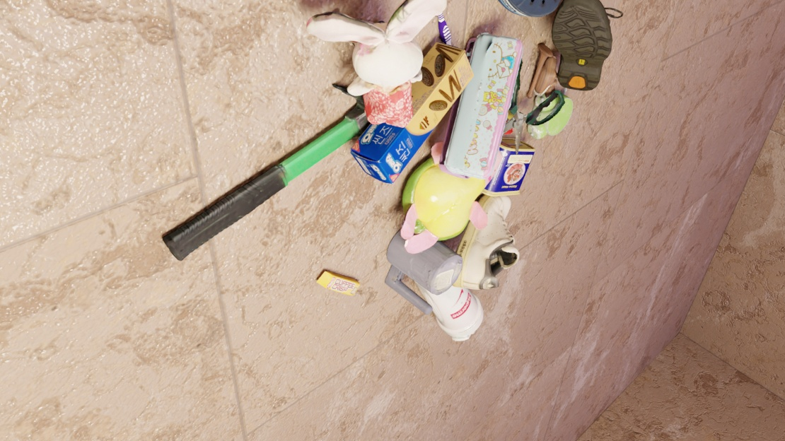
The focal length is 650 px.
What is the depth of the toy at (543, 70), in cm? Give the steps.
Edge pixels: (544, 42), (531, 98)
Real span across the view ~ 10.2 cm
Span in the image = sqrt((544 - 531)**2 + (98 - 42)**2) = 57 px
Distance = focal length * real span / span in the image = 650 * 10.2 / 57 = 116.3 cm
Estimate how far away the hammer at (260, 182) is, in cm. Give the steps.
Edge pixels: (169, 250), (363, 112)
Real span across the view ~ 29.8 cm
Span in the image = sqrt((363 - 169)**2 + (250 - 112)**2) = 238 px
Distance = focal length * real span / span in the image = 650 * 29.8 / 238 = 81.4 cm
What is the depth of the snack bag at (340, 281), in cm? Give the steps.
Edge pixels: (318, 277), (358, 289)
Real span across the view ~ 6.6 cm
Span in the image = sqrt((358 - 318)**2 + (289 - 277)**2) = 42 px
Distance = focal length * real span / span in the image = 650 * 6.6 / 42 = 102.1 cm
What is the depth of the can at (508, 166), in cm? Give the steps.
Edge pixels: (514, 137), (492, 196)
Real span across the view ~ 11.4 cm
Span in the image = sqrt((514 - 492)**2 + (196 - 137)**2) = 63 px
Distance = focal length * real span / span in the image = 650 * 11.4 / 63 = 117.6 cm
